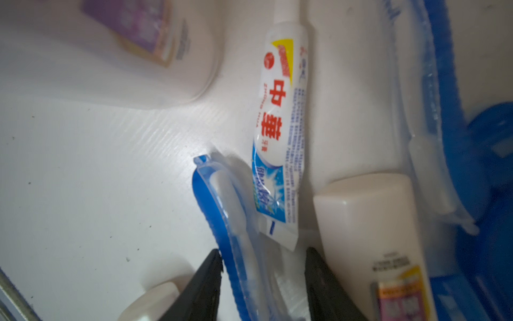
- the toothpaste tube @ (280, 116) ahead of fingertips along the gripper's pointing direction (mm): 19
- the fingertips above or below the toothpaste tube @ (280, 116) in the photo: below
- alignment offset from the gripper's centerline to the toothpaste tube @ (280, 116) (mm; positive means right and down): (8, -66)
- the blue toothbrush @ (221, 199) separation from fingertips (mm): 40
